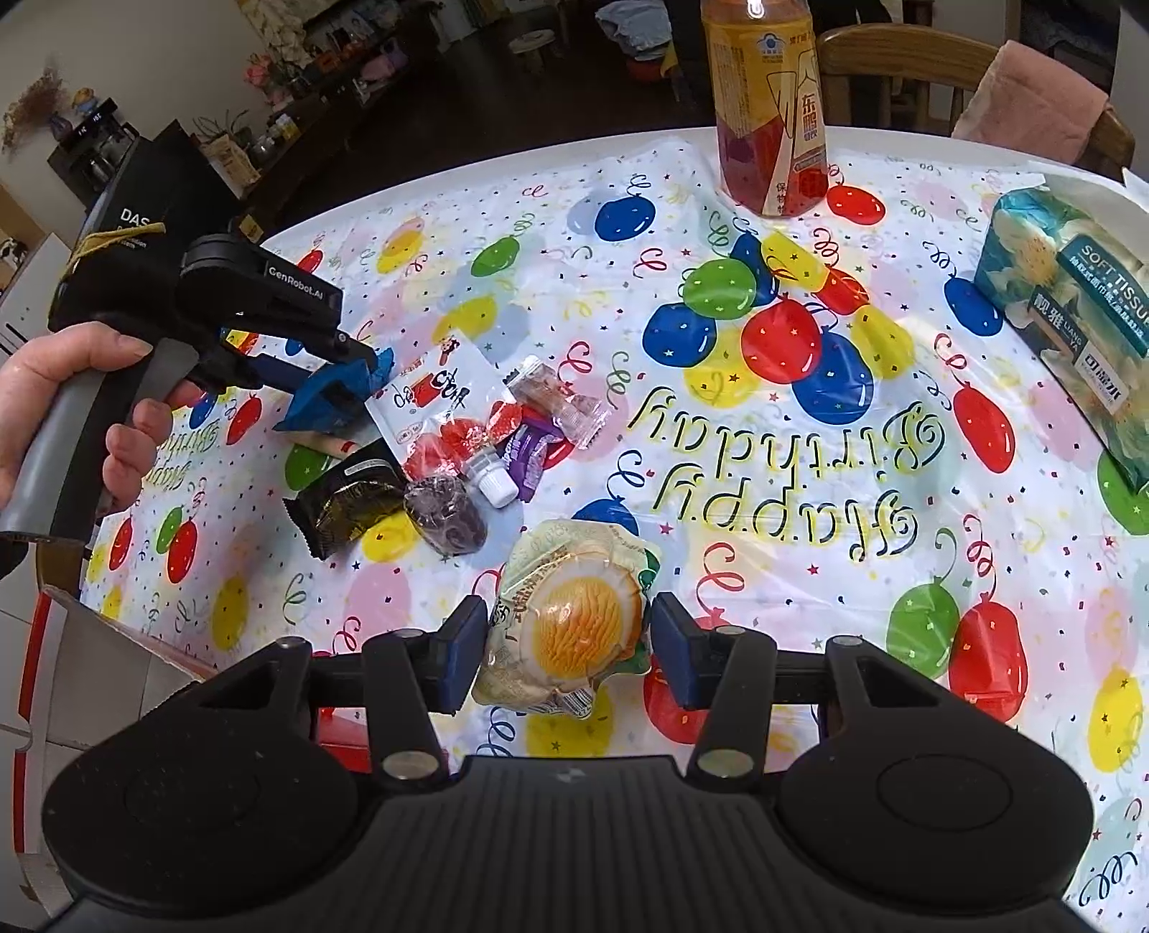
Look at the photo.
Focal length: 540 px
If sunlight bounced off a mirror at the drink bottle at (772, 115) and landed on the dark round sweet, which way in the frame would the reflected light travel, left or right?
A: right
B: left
B
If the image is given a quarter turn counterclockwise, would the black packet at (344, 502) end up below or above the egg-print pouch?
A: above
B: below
B
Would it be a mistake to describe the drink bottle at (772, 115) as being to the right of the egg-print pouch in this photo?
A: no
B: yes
A
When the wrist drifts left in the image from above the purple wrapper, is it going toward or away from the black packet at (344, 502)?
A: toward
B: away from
A
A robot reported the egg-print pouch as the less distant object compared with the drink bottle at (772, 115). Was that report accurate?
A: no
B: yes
B
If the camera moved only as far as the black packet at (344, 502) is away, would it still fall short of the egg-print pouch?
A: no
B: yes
A
